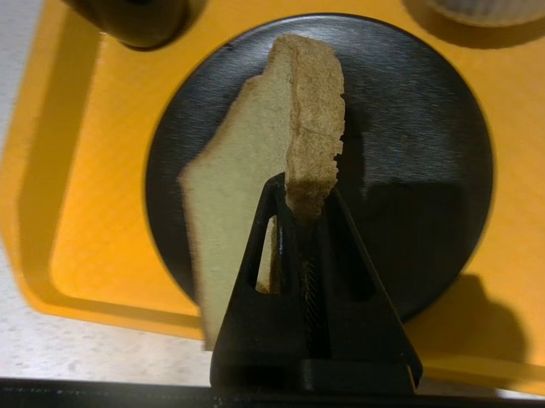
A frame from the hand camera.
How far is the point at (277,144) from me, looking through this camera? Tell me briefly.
It's about 136 mm away.
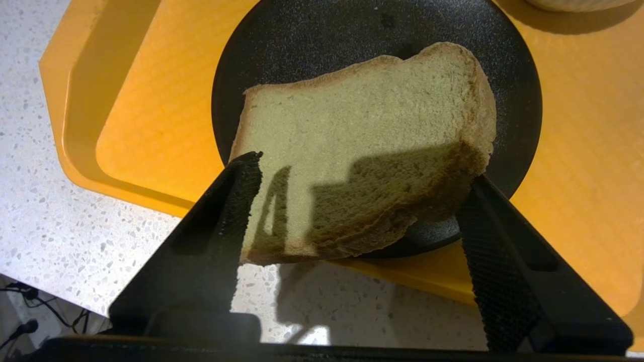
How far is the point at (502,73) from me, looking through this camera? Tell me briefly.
It's about 210 mm away.
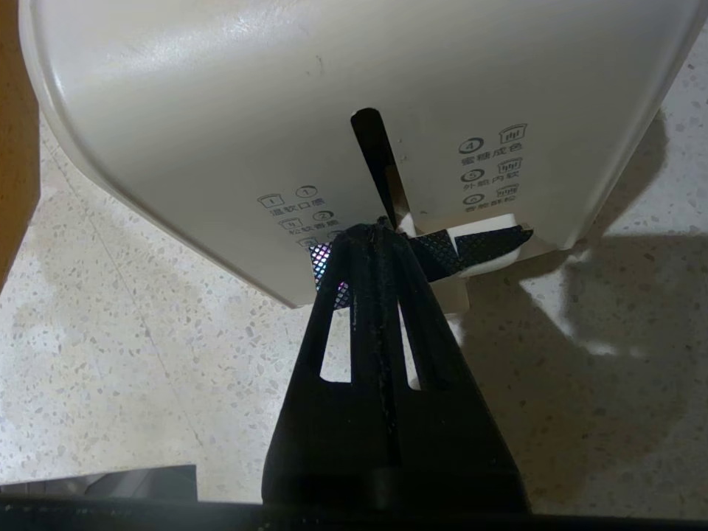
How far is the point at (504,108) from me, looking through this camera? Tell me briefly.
It's about 92 mm away.
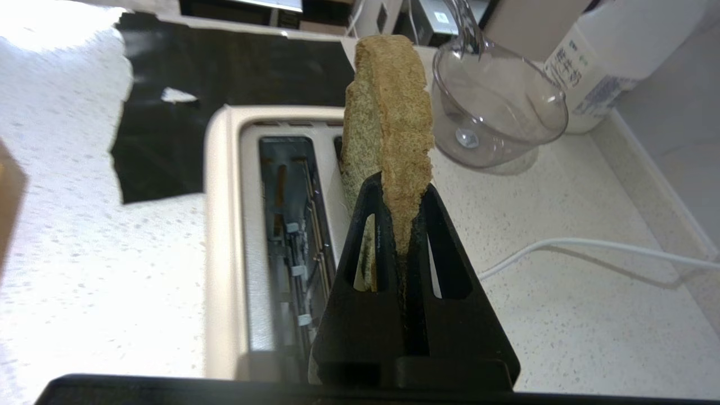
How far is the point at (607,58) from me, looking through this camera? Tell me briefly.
It's about 450 mm away.
